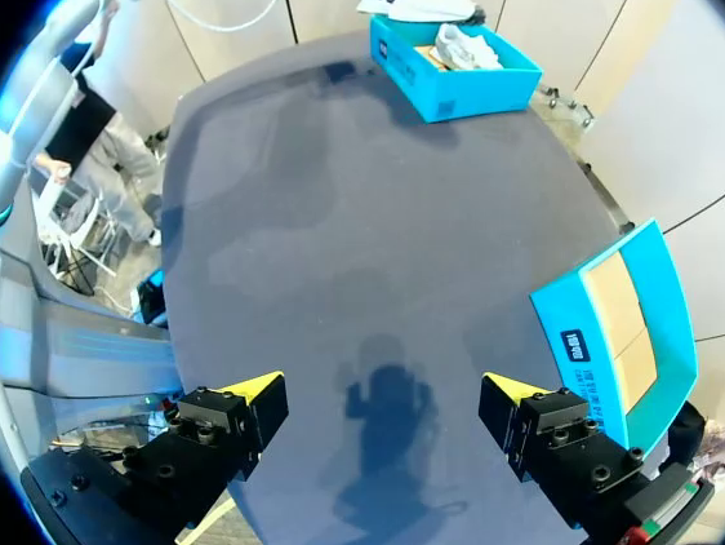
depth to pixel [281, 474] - 35 centimetres
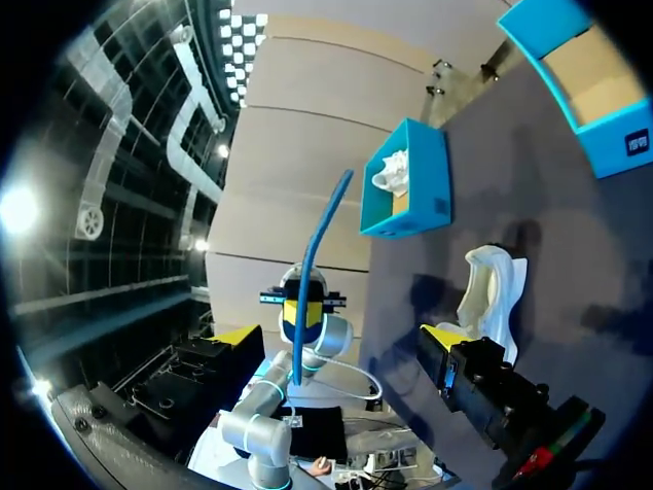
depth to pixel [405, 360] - 61 centimetres
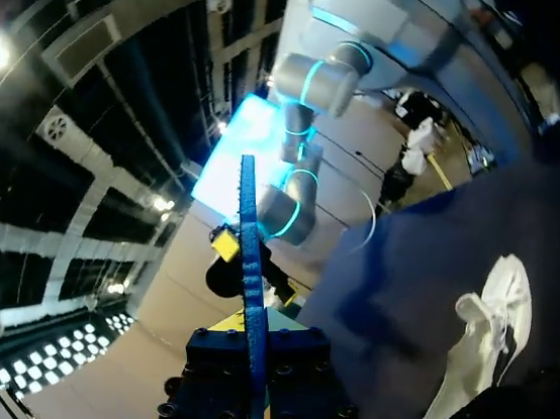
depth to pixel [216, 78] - 479 centimetres
